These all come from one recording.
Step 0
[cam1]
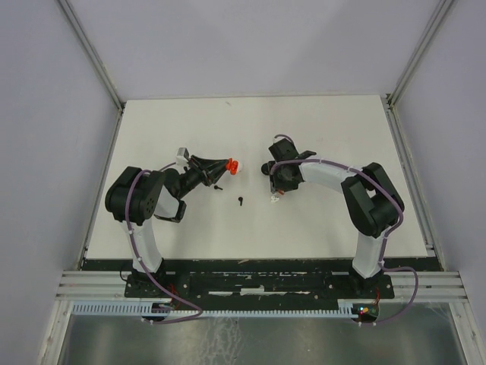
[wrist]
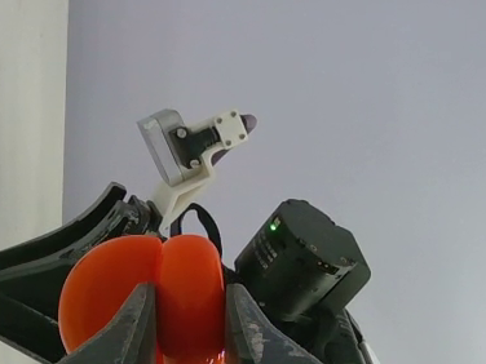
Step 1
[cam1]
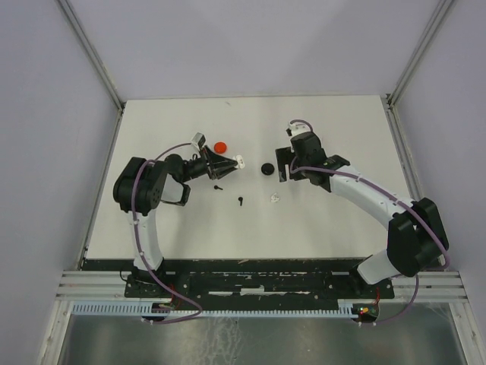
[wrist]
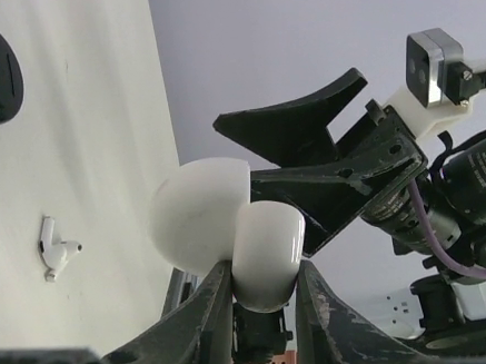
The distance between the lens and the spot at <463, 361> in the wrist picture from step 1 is 0.032 meters.
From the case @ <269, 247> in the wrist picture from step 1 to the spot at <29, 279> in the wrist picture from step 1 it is 0.191 meters.
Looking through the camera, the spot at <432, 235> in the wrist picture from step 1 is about 0.316 meters away.
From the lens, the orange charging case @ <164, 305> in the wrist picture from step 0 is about 0.137 meters away.
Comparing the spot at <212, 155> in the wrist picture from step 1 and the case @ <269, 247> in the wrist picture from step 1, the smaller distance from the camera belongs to the case @ <269, 247> in the wrist picture from step 1.
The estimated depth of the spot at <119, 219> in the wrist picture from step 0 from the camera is 0.275 meters.
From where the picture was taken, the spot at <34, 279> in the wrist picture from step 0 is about 0.269 meters away.
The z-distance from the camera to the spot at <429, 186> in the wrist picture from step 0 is 0.909 meters.
